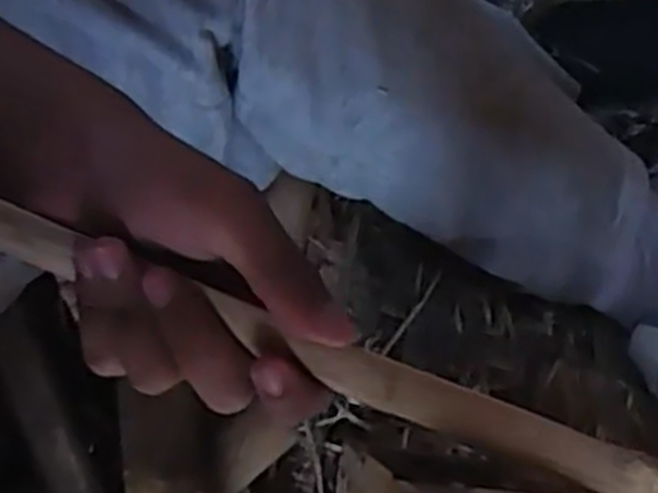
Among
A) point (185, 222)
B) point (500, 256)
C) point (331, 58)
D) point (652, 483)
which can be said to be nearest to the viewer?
point (652, 483)

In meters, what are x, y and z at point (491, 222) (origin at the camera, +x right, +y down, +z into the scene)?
(0.106, -0.015, 0.590)

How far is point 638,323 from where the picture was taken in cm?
61.3

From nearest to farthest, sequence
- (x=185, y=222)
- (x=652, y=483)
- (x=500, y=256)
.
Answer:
(x=652, y=483), (x=185, y=222), (x=500, y=256)

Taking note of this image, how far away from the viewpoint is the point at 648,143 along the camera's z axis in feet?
2.240

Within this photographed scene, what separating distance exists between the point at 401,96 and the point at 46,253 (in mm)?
262

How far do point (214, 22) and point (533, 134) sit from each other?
0.208 metres

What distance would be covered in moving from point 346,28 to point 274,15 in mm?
42

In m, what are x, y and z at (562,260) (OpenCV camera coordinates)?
(0.156, 0.010, 0.601)

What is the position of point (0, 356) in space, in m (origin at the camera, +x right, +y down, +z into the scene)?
(-0.222, 0.074, 0.647)

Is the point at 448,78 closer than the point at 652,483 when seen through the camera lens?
No

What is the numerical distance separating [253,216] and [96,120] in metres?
0.080

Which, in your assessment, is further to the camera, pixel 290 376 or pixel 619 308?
pixel 619 308

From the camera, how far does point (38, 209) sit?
0.342m

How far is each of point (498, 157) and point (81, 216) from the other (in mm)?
305

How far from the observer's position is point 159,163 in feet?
1.082

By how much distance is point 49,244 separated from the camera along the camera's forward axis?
343mm

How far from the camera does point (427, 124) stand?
0.554m

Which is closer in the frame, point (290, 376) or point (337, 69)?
point (290, 376)

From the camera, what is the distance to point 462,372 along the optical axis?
68.8cm

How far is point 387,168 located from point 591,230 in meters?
0.142

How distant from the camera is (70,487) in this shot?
630mm

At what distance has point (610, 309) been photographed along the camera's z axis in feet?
2.060
